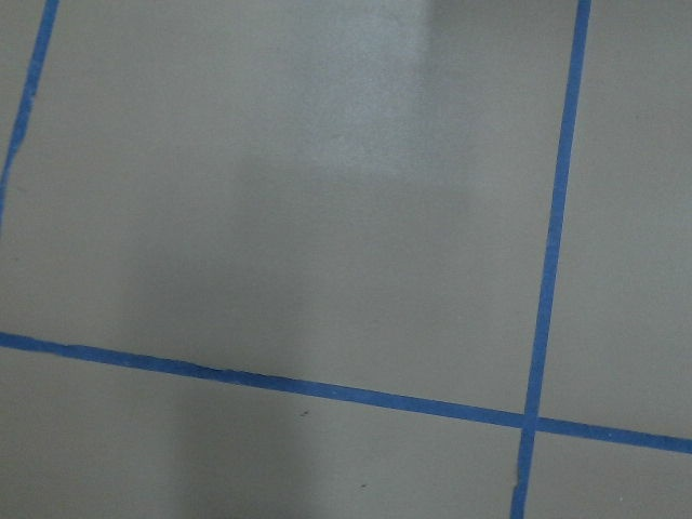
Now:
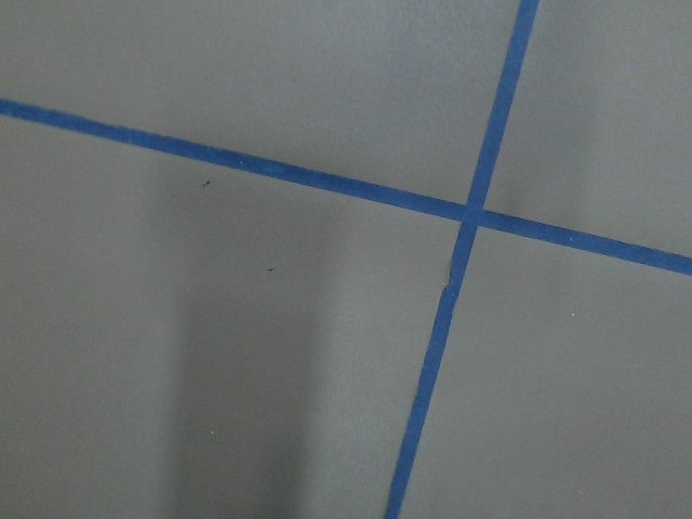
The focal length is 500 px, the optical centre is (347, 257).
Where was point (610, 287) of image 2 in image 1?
[646, 470]
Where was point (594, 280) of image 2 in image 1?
[632, 466]
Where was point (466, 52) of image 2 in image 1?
[509, 292]
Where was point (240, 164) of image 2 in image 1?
[334, 394]
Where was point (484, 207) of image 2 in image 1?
[539, 414]
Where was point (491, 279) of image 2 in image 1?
[552, 474]
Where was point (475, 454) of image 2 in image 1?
out of view
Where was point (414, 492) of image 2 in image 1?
out of view
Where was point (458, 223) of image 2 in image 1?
[519, 429]
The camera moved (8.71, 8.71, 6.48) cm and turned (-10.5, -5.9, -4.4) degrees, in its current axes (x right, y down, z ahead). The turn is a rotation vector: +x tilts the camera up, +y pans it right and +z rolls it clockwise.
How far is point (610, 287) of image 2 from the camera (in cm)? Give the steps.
In image 1: (646, 470)
Lens distortion: small
Corrected for the turn = (646, 470) rotated by (10.5, 5.9, 4.4) degrees = (684, 402)
Parallax in y = 402 - 287 = 115 px
Pixels from centre = 402 - 257 = 145 px
Depth = (focal length * move down - pixels from centre * move ahead) / parallax = (500 * 8.71 - 145 * 6.48) / 115 = (4355 - 939.6) / 115 = 3415.4 / 115 = 29.7 cm
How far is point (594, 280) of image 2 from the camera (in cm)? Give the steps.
In image 1: (632, 466)
Lens distortion: small
Corrected for the turn = (632, 466) rotated by (10.5, 5.9, 4.4) degrees = (670, 397)
Parallax in y = 397 - 280 = 117 px
Pixels from centre = 397 - 257 = 140 px
Depth = (focal length * move down - pixels from centre * move ahead) / parallax = (500 * 8.71 - 140 * 6.48) / 117 = (4355 - 907.2) / 117 = 3447.8 / 117 = 29.5 cm
